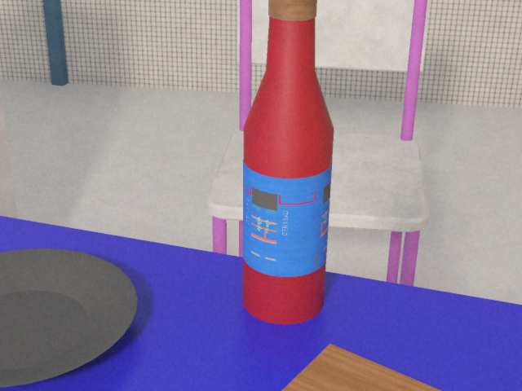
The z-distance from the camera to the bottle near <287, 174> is 52 centimetres.
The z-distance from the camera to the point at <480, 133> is 314 centimetres.
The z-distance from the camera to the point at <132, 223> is 246 centimetres.
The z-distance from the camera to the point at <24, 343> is 55 centimetres.
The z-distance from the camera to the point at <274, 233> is 54 centimetres.
